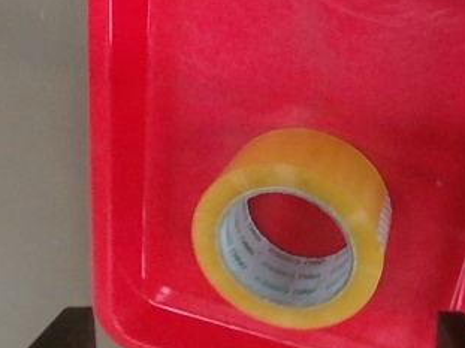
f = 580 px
Input: Depth estimate for the red tray, please. Use millimeters. Roughly is fine.
Output: 316 mm
Input: Grasp planning: width of the tape? Use millimeters. Roughly is fine.
Output: 107 mm
